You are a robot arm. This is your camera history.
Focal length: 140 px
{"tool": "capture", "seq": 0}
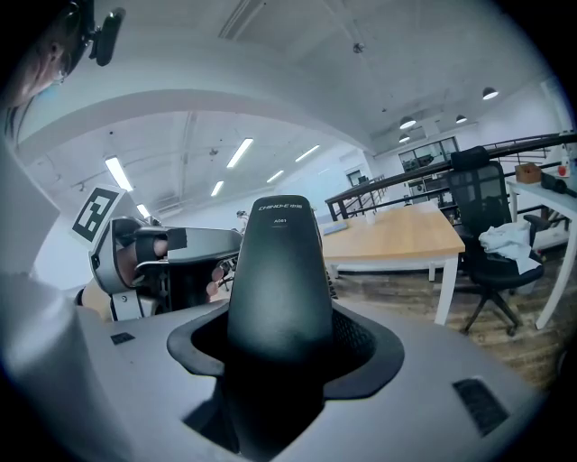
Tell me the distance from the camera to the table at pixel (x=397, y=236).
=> Somewhere near 0.58 metres.
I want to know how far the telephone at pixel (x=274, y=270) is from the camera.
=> 0.09 metres from the camera.
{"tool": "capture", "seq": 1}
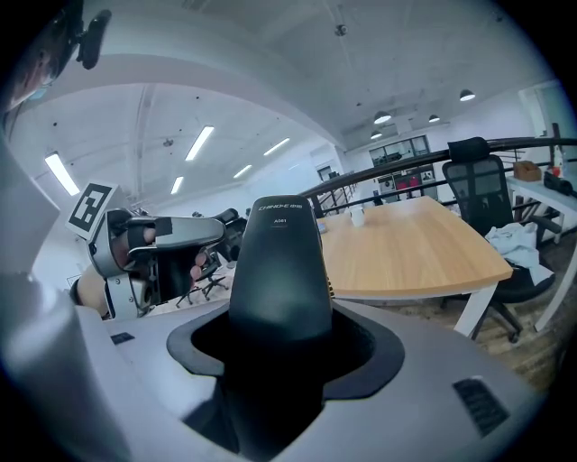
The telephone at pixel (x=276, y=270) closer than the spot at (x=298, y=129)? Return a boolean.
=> true
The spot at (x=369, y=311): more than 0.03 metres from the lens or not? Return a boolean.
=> true
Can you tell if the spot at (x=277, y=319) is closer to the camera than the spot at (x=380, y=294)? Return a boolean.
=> true
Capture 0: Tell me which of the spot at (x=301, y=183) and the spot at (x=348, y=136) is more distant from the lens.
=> That's the spot at (x=301, y=183).
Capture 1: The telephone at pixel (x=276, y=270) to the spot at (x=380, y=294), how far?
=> Just about 0.35 metres.
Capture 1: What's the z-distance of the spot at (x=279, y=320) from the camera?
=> The spot at (x=279, y=320) sits about 0.07 metres away.
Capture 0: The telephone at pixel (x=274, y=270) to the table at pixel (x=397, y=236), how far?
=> I get 0.74 metres.
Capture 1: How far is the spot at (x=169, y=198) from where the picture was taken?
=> The depth is 4.07 metres.
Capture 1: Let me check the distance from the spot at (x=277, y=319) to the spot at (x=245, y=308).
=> roughly 0.02 metres
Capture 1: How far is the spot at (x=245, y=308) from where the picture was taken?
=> About 0.08 metres.
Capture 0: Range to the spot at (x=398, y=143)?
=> The depth is 4.21 metres.
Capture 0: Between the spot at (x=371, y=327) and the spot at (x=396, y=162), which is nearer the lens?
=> The spot at (x=371, y=327), I think.
